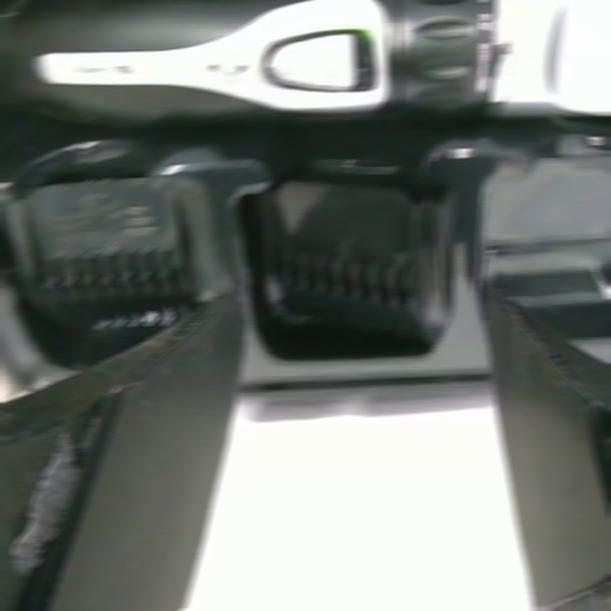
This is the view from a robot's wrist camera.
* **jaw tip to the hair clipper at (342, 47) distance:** 6.2 cm.
